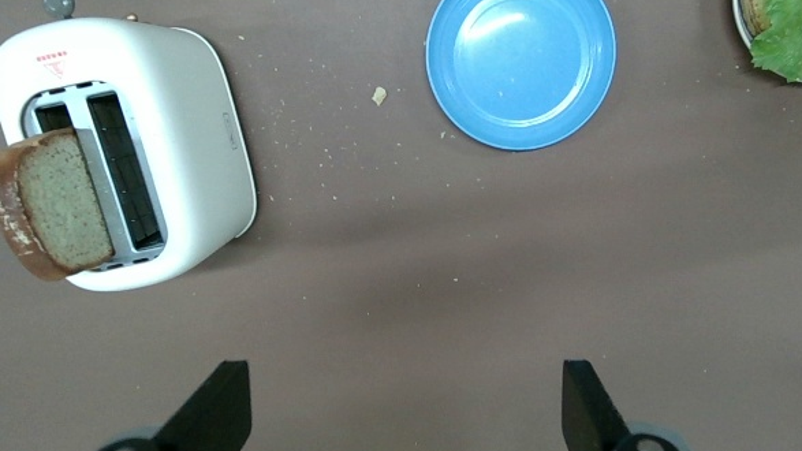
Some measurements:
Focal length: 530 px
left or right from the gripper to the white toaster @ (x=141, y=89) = left
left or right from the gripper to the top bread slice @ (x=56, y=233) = left
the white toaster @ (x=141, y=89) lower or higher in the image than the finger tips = higher
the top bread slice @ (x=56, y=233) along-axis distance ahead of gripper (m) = 0.212
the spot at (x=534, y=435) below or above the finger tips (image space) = below
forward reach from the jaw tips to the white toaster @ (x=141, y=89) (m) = 0.256
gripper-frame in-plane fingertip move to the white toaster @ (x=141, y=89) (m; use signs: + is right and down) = -0.225, -0.104
